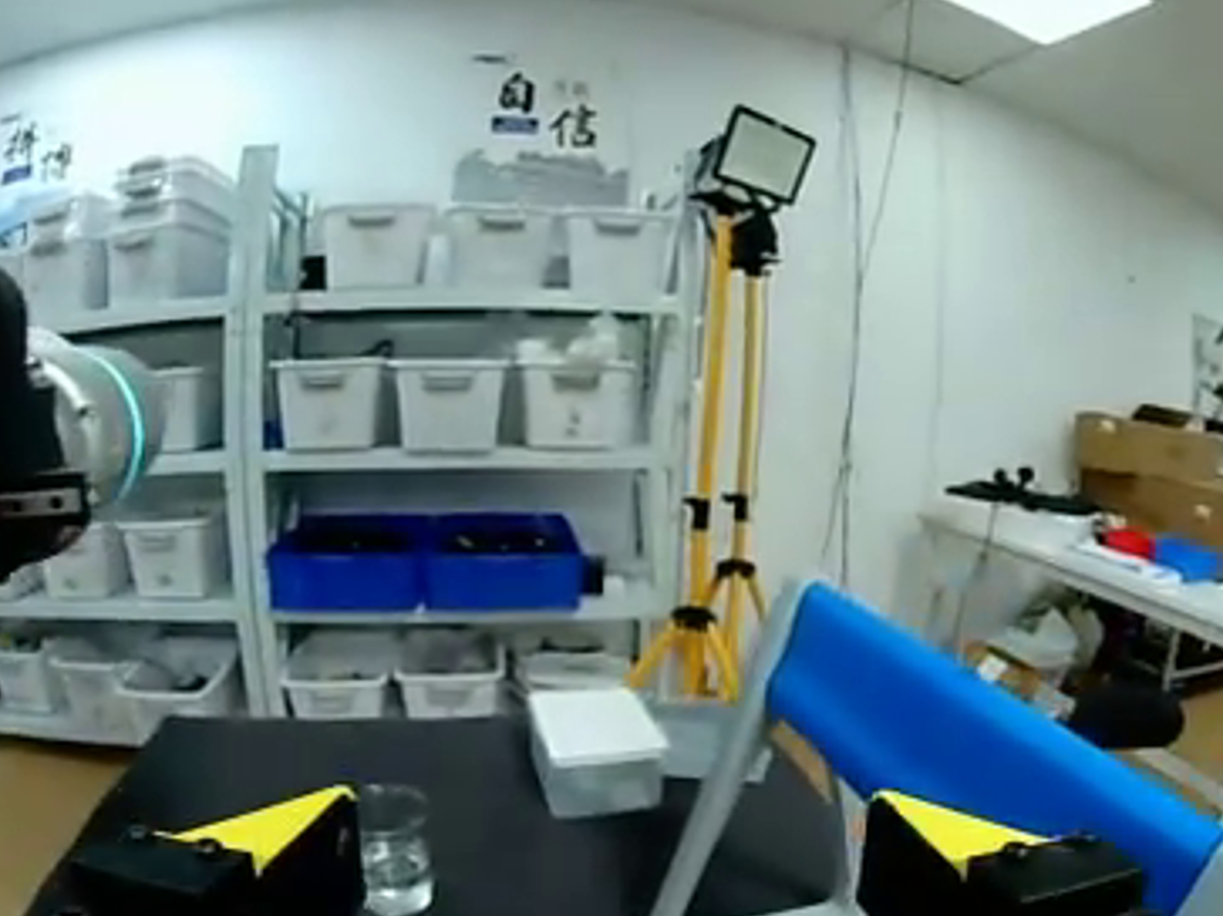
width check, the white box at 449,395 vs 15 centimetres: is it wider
yep
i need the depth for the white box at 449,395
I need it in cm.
168 centimetres
